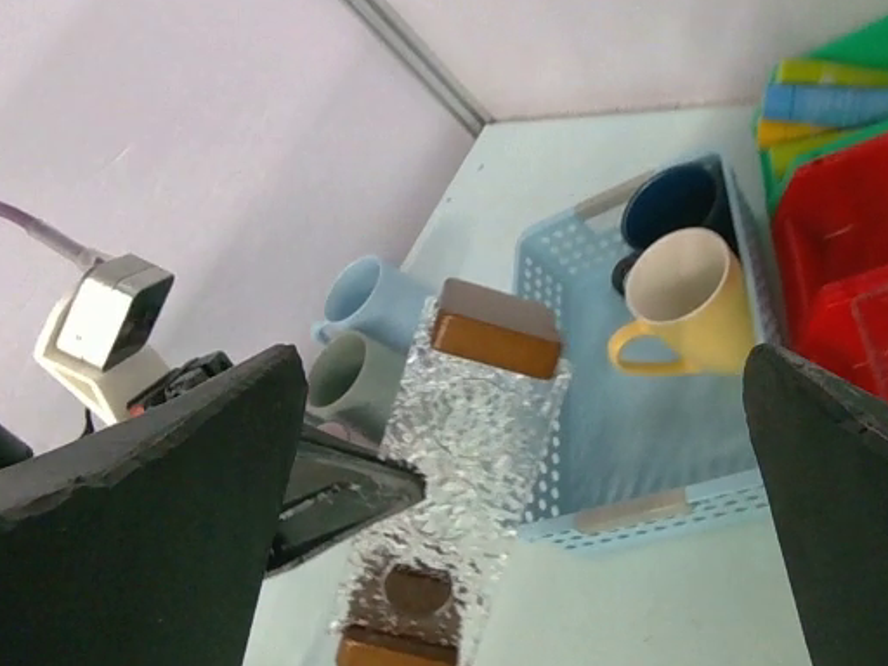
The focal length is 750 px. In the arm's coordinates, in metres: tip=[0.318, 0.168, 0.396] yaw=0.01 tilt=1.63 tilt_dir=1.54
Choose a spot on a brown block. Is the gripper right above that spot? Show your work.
Brown block: at (495, 330)
Going straight down, the gripper lands: right of the picture
Error right in the picture ≈ -0.096 m
Error up in the picture ≈ 0.121 m
Picture right, in the arm's axes = (cos(yaw), sin(yaw)) = (cos(0.01), sin(0.01)) = (1.000, 0.010)
Picture up, in the arm's axes = (-sin(yaw), cos(yaw)) = (-0.010, 1.000)
Move = error right × picture right + error up × picture up = -0.096 × (1.000, 0.010) + 0.121 × (-0.010, 1.000) = (-0.097, 0.120) m
Goal = tip + move = (0.318, 0.168) + (-0.097, 0.120) = (0.221, 0.288) m
Distance to move = √((-0.097)² + 0.120²) = 0.154 m
Lined up (within 0.02 m)? 0.154 ≥ 0.02, so no
